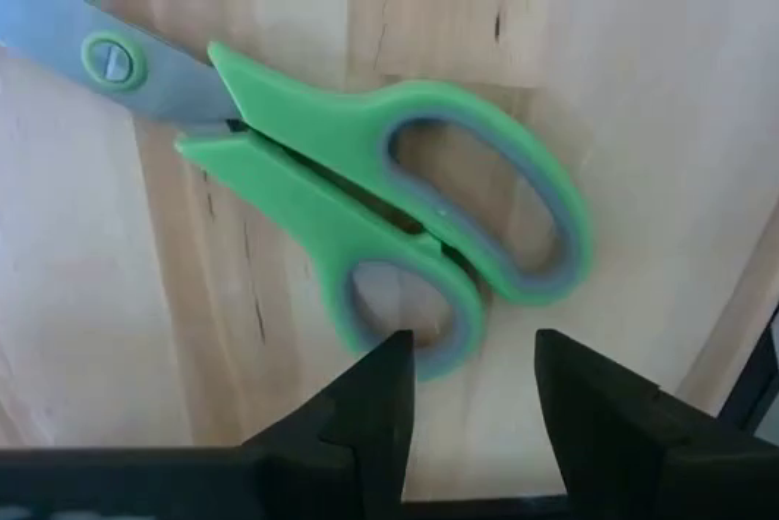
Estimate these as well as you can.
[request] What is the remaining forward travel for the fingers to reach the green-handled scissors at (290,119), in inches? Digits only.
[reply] 0.4
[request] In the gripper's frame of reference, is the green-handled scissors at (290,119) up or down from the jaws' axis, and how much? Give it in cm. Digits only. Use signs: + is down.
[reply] -5.1
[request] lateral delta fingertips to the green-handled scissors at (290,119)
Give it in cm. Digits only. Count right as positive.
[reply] -4.1
